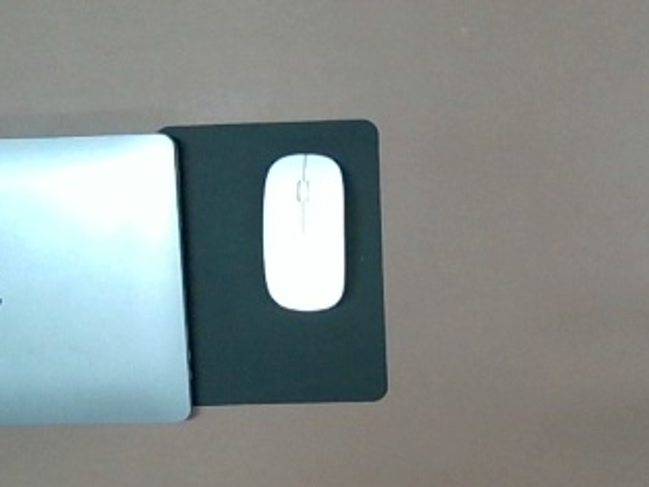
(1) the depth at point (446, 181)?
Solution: 58.5 cm
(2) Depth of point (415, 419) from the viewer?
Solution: 59.4 cm
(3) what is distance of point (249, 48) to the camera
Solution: 60.4 cm
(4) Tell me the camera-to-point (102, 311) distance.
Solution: 61.7 cm
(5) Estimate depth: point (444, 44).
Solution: 58.3 cm
